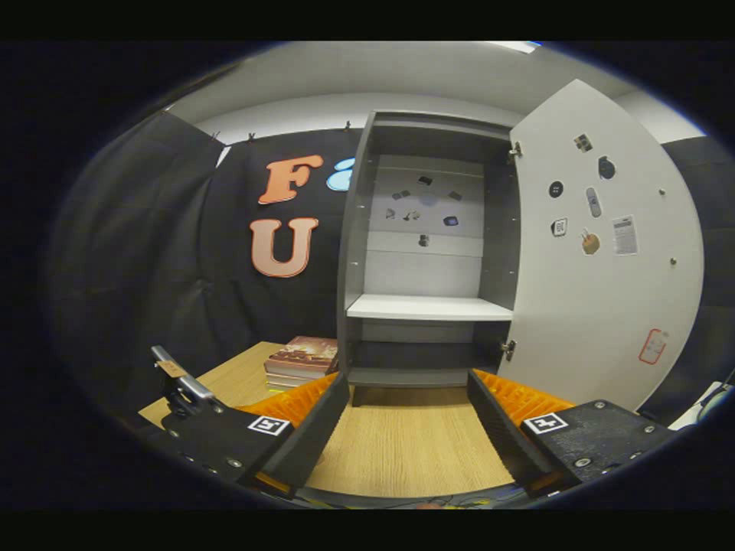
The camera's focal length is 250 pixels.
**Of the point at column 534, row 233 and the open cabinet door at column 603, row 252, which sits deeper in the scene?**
point at column 534, row 233

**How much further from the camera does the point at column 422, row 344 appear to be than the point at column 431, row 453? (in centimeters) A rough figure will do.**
47

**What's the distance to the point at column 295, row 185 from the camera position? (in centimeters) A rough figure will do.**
103

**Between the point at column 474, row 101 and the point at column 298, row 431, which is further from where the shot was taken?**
point at column 474, row 101

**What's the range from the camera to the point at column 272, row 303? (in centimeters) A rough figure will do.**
105

